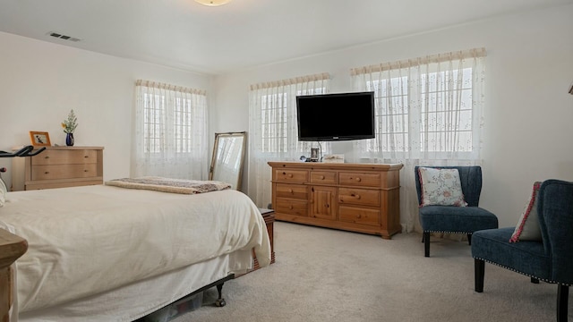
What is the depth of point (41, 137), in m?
4.242
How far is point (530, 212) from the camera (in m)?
2.150
